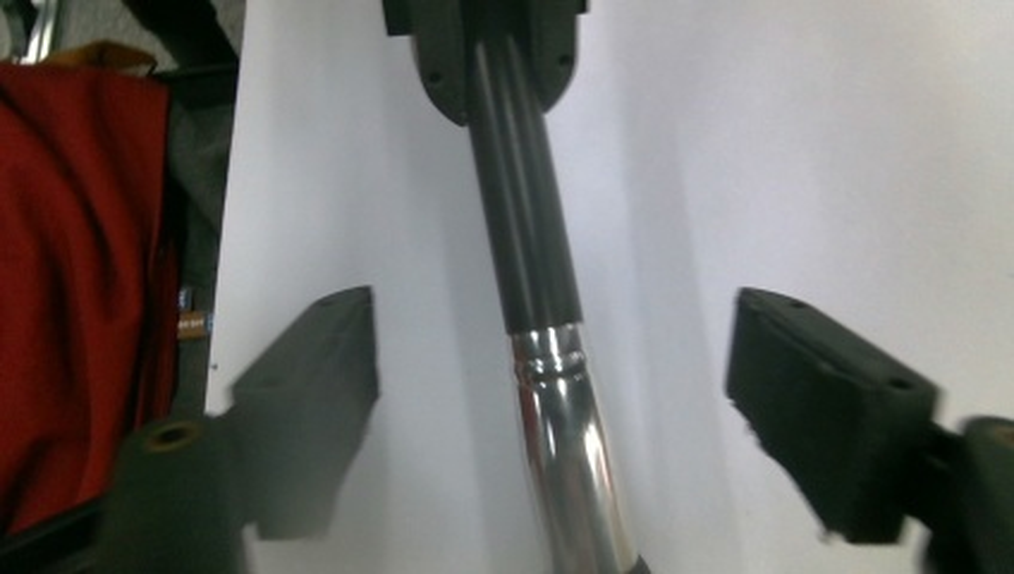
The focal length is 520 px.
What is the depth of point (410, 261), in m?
0.184
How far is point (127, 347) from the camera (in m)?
0.222
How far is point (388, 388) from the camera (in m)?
0.176
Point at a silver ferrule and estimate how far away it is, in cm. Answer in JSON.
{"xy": [565, 434], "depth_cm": 10.0}
